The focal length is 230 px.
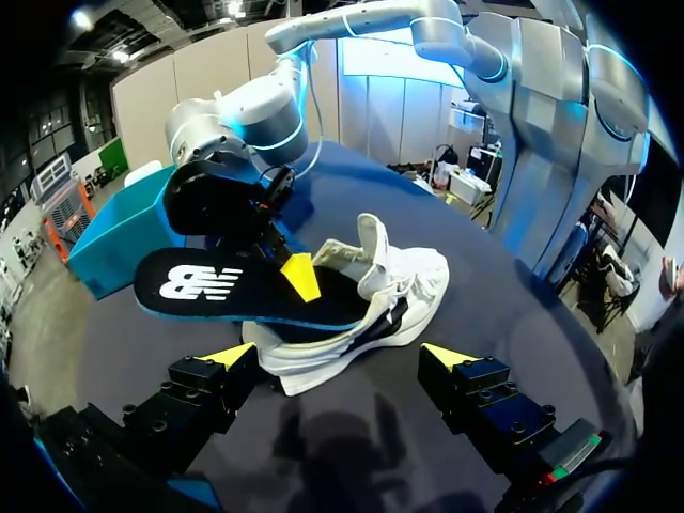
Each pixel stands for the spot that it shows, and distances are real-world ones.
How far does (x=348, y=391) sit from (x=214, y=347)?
19.1 centimetres

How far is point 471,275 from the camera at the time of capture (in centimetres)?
35.1

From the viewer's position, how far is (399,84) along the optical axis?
1.846 m

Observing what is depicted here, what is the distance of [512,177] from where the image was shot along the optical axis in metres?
0.579

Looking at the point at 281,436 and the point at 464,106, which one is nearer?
the point at 281,436

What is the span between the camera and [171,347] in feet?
0.834

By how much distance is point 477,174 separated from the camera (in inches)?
82.70

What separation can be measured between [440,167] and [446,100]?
101.6 centimetres

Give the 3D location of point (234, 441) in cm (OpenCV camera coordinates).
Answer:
(-11.9, 20.3, 17.3)

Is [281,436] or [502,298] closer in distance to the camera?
[281,436]

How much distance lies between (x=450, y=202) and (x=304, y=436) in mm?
2437

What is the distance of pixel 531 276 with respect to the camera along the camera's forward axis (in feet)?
1.113

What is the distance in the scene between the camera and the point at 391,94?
1.910m

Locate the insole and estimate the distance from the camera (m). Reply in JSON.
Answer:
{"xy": [214, 283], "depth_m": 0.132}

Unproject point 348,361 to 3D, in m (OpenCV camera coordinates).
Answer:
(0.010, 0.112, 0.235)

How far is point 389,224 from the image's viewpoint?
462 millimetres

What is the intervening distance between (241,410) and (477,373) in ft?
0.835

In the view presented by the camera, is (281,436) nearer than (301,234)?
Yes
